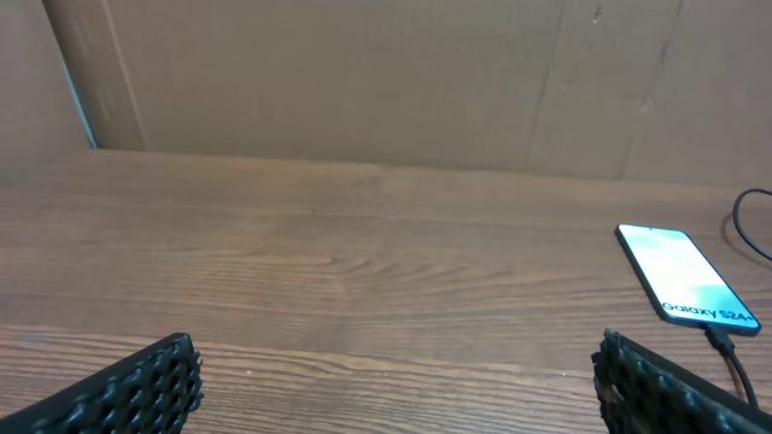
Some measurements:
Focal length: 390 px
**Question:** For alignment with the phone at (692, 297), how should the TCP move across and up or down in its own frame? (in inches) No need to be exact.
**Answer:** Shift 11 in to the right and 6 in down.

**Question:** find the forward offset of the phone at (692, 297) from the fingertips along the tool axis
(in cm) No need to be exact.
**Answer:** It's 22 cm.

